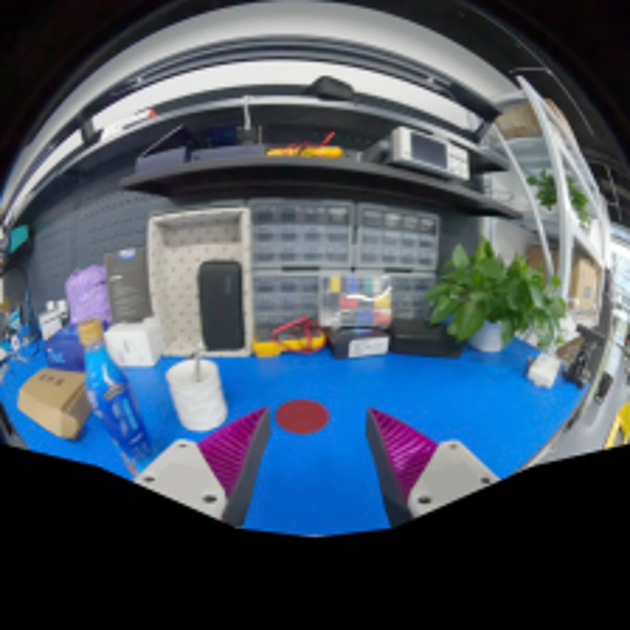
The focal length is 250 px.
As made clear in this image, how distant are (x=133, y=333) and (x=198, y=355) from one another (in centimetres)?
26.2

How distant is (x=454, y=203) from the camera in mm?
684

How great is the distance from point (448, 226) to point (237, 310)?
83.0 cm

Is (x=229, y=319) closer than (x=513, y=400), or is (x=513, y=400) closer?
(x=513, y=400)

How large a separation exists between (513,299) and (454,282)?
0.600 feet

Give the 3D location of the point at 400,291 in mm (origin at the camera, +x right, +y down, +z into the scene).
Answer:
(256, -69, 716)

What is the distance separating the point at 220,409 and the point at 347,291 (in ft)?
1.40

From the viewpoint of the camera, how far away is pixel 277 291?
657 mm

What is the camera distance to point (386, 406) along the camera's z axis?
407 millimetres

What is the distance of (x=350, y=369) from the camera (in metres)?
0.54

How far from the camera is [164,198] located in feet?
2.12

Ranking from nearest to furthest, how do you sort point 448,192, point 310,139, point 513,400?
point 513,400, point 448,192, point 310,139

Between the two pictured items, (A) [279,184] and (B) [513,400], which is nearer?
(B) [513,400]

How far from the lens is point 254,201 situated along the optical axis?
1.862ft

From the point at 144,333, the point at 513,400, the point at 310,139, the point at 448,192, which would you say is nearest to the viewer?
the point at 513,400

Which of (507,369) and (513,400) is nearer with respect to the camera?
(513,400)

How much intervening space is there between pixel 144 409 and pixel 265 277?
443 mm

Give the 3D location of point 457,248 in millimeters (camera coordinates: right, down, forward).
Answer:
(366, -169, 549)

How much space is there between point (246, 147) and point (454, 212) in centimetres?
79.5

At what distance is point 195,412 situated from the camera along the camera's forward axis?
309 millimetres

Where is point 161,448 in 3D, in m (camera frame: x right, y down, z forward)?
(-0.233, 0.203, 0.270)

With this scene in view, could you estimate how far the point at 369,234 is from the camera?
642 millimetres

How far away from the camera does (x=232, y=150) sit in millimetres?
480
